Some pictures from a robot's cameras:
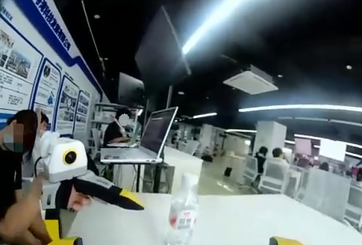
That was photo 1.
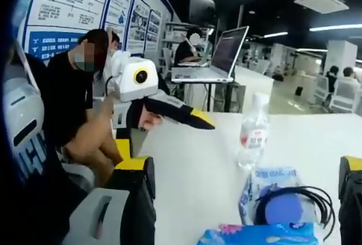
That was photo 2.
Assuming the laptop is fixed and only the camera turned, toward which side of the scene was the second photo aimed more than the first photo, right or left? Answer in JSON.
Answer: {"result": "left"}
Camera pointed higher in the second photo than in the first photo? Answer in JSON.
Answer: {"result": "no"}
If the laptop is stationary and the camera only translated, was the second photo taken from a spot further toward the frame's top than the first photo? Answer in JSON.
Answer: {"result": "no"}
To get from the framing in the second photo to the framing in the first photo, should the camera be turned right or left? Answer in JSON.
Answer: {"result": "right"}
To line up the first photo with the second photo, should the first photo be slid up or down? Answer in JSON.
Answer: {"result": "up"}
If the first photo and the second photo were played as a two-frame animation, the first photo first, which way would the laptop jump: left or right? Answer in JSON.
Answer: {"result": "right"}
